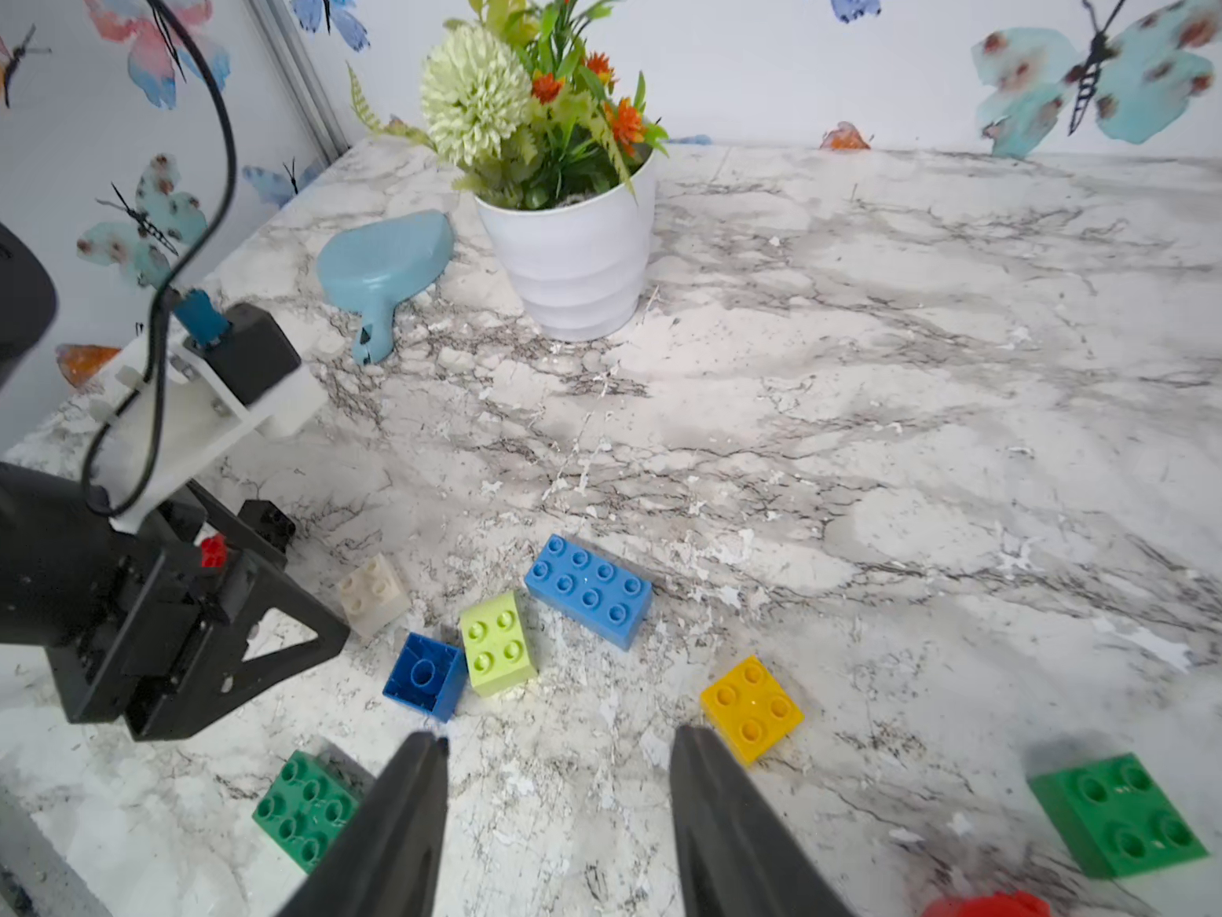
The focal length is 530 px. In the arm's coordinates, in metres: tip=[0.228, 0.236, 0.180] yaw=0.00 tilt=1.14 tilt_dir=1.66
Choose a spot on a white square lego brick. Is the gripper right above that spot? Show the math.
White square lego brick: pixel (371, 592)
Where the gripper would land: (621, 851)
Error right in the picture ≈ -0.137 m
Error up in the picture ≈ 0.118 m
Picture right, in the arm's axes = (cos(yaw), sin(yaw)) = (cos(0.00), sin(0.00)) = (1.000, 0.000)
Picture up, in the arm's axes = (-sin(yaw), cos(yaw)) = (0.000, 1.000)
Move = error right · picture right + error up · picture up = -0.137 · (1.000, 0.000) + 0.118 · (0.000, 1.000) = (-0.137, 0.118) m
Goal = tip + move = (0.228, 0.236) + (-0.137, 0.118) = (0.091, 0.354) m
Length of the move = √((-0.137)² + 0.118²) = 0.181 m
Lined up (within 0.02 m)? 0.181 ≥ 0.02, so no
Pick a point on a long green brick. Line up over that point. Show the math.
Long green brick: pixel (308, 805)
Where the gripper would land: (621, 851)
Error right in the picture ≈ -0.146 m
Error up in the picture ≈ 0.016 m
Picture right, in the arm's axes = (cos(yaw), sin(yaw)) = (cos(0.00), sin(0.00)) = (1.000, 0.000)
Picture up, in the arm's axes = (-sin(yaw), cos(yaw)) = (0.000, 1.000)
Move = error right · picture right + error up · picture up = -0.146 · (1.000, 0.000) + 0.016 · (0.000, 1.000) = (-0.146, 0.016) m
Goal = tip + move = (0.228, 0.236) + (-0.146, 0.016) = (0.082, 0.252) m
Length of the move = √((-0.146)² + 0.016²) = 0.147 m
Lined up already (within 0.02 m)? 0.147 ≥ 0.02, so no
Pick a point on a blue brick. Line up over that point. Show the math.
Blue brick: pixel (596, 592)
Where the gripper would land: (621, 851)
Error right in the picture ≈ -0.003 m
Error up in the picture ≈ 0.105 m
Picture right, in the arm's axes = (cos(yaw), sin(yaw)) = (cos(0.00), sin(0.00)) = (1.000, 0.000)
Picture up, in the arm's axes = (-sin(yaw), cos(yaw)) = (0.000, 1.000)
Move = error right · picture right + error up · picture up = -0.003 · (1.000, 0.000) + 0.105 · (0.000, 1.000) = (-0.003, 0.105) m
Goal = tip + move = (0.228, 0.236) + (-0.003, 0.105) = (0.225, 0.341) m
Length of the move = √((-0.003)² + 0.105²) = 0.105 m
Lined up already (within 0.02 m)? 0.105 ≥ 0.02, so no
